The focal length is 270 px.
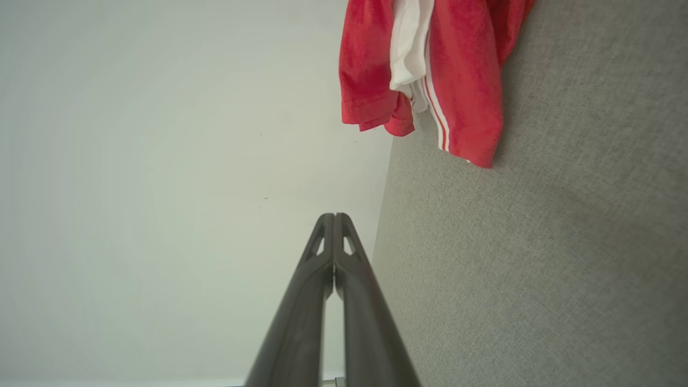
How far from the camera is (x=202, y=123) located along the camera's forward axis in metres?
0.517

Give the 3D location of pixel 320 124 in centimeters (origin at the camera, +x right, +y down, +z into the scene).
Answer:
(-4.5, -13.8, 53.9)

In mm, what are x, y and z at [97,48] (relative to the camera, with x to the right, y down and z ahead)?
(-424, -250, 435)

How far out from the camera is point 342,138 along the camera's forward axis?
1.823 feet

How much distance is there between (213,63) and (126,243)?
1.575ft

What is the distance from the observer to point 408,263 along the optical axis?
31.7 centimetres

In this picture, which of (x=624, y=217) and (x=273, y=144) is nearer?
(x=624, y=217)

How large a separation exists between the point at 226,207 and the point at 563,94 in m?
0.613

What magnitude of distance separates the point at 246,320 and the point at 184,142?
1.798ft

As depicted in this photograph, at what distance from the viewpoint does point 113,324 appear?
2.442 ft

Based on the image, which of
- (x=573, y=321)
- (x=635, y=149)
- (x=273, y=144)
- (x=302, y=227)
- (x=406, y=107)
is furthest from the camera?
(x=302, y=227)

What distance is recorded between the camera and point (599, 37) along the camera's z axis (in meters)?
0.107

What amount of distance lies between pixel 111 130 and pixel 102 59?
13.1 cm

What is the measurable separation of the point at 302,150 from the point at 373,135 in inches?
5.97

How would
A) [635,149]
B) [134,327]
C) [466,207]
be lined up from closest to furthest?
1. [635,149]
2. [466,207]
3. [134,327]

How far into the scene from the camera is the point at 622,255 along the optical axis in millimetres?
102

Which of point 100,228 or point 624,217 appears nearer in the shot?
point 624,217

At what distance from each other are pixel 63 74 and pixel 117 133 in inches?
4.97

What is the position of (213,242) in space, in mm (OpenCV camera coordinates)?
(-316, 120, 643)

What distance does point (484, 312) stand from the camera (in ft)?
0.594

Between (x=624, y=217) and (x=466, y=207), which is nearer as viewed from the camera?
(x=624, y=217)

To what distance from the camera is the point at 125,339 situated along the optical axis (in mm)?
775

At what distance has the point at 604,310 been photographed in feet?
0.355
